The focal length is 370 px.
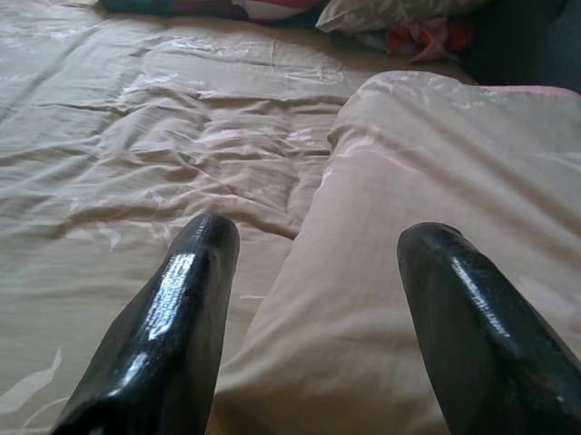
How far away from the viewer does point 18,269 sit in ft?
1.15

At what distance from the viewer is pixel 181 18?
940mm

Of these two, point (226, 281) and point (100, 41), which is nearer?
point (226, 281)

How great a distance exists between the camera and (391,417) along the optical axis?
0.20 meters

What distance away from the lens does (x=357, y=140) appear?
43.4cm

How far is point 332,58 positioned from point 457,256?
0.88 m

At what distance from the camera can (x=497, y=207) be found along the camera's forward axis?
13.00 inches

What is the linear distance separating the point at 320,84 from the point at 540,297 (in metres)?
0.62

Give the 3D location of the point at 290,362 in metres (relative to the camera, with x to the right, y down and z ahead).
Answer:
(-0.002, 0.083, 0.214)

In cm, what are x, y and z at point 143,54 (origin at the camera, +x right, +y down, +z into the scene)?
(-31.7, -35.2, 77.1)

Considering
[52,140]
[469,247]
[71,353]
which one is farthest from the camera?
[52,140]

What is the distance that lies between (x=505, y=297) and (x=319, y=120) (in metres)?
0.63

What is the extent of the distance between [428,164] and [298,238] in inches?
6.30

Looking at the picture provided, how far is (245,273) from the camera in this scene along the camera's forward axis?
1.249ft

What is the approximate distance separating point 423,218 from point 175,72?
61.7 cm

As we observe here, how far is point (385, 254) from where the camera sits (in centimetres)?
27.7

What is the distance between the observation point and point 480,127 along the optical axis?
1.468 ft

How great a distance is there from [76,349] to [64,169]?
0.27m

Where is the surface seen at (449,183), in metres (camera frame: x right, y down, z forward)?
(0.151, -0.036, 0.355)

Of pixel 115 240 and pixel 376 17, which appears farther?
pixel 376 17

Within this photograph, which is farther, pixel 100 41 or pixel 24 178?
pixel 100 41

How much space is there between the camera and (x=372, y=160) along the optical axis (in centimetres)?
38.6

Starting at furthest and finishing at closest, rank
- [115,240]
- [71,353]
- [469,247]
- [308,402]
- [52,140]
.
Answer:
[52,140]
[115,240]
[71,353]
[308,402]
[469,247]
